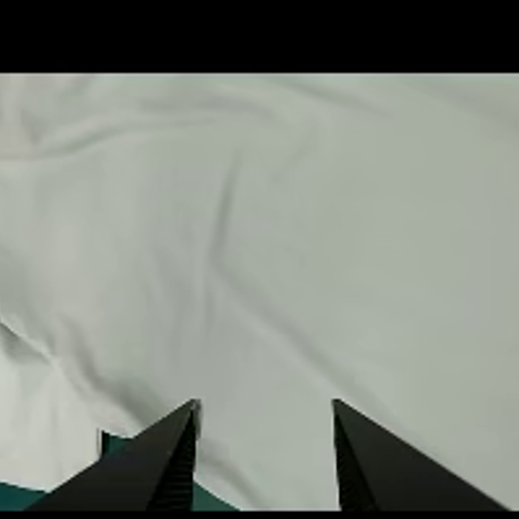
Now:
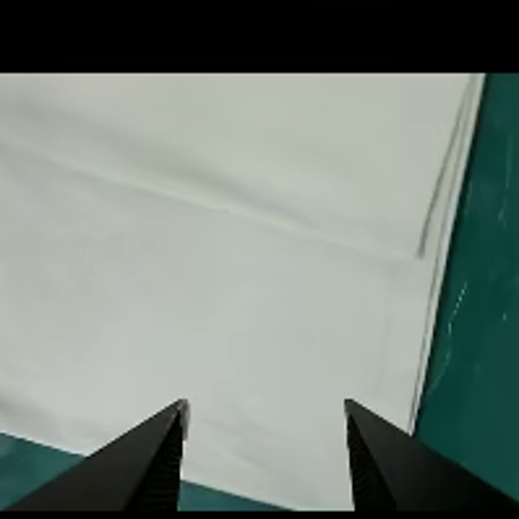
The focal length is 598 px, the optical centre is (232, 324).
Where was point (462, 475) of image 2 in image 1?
on the gripper
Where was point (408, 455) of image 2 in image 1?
on the gripper
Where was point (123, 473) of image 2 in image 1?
on the gripper
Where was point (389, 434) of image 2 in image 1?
on the gripper
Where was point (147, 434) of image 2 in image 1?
on the gripper
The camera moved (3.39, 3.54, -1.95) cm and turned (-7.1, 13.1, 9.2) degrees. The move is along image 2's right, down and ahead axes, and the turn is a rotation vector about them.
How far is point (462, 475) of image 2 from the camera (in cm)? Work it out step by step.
Same point in image 1: it moves with the camera, so can't triangulate
Depth by eye ~ 11.6 cm
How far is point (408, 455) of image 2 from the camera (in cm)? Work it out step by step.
Same point in image 1: it moves with the camera, so can't triangulate
Depth by eye ~ 12.6 cm
